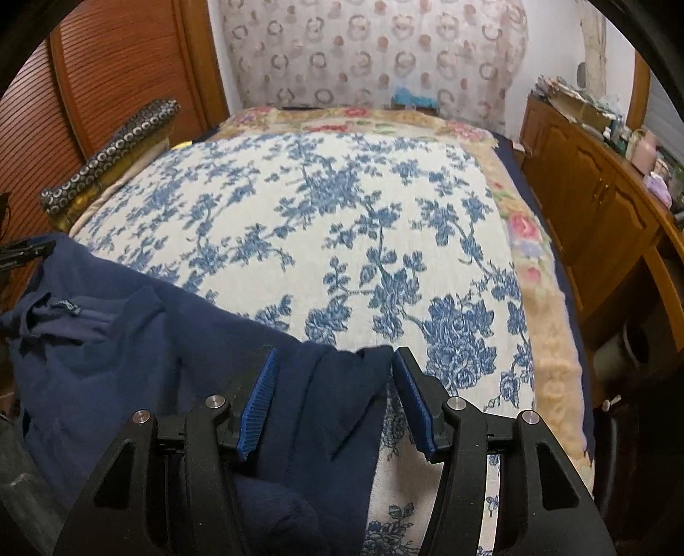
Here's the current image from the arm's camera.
Q: whats closer to the camera the point at [268, 335] or the point at [401, 173]
Answer in a sentence.
A: Comparing how far the point at [268, 335] and the point at [401, 173] are from the camera, the nearer is the point at [268, 335].
Q: whether the point at [521, 249] is farther from the viewer than the point at [405, 311]
Reply YES or NO.
A: YES
Q: Which of these is closer to the viewer: the point at [237, 384] or the point at [409, 295]? Answer in a sentence.
A: Looking at the point at [237, 384] and the point at [409, 295], the camera sits closer to the point at [237, 384].
Q: How far away from the viewer does the point at [415, 102] sit (centimetres)? Answer in a sentence.
A: The distance from the camera to the point at [415, 102] comes out to 145.1 cm.
Q: Give an estimate of the distance between the point at [409, 295] and the point at [237, 384]. [centimetres] Answer in a sentence.
A: The estimated distance from the point at [237, 384] to the point at [409, 295] is 11.1 cm.
